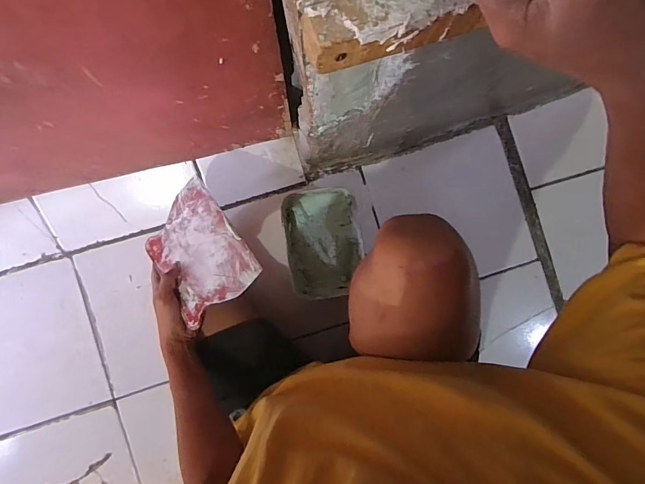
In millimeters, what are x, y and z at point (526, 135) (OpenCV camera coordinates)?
(413, -216, 757)

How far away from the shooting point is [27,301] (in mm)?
745

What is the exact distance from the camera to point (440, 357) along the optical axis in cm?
38.3

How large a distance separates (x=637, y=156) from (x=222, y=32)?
34.8 centimetres

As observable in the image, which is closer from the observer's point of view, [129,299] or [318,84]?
[318,84]

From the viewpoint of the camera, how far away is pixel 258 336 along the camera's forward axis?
60.3 centimetres

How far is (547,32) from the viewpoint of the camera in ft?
0.591

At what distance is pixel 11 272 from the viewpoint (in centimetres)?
73.8

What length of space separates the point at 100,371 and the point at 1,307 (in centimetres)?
24.2

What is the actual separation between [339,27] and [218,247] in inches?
14.50

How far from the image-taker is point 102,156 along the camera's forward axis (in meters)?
0.549

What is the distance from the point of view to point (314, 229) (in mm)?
721

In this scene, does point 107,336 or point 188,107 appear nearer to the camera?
point 188,107

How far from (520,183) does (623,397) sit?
63.0 centimetres

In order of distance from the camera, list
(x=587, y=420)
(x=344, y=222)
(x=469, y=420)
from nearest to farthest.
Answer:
(x=587, y=420) < (x=469, y=420) < (x=344, y=222)

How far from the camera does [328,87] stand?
14.27 inches

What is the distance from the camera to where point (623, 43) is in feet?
0.601

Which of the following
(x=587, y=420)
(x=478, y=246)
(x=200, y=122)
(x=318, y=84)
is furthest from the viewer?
(x=478, y=246)

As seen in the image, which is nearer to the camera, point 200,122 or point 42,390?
point 200,122

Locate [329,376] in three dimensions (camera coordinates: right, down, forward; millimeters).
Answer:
(8, 141, 392)

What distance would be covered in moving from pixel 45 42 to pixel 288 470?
0.391 meters

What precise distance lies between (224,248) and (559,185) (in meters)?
0.643

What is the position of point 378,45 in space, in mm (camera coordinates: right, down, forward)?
(37, -132, 251)
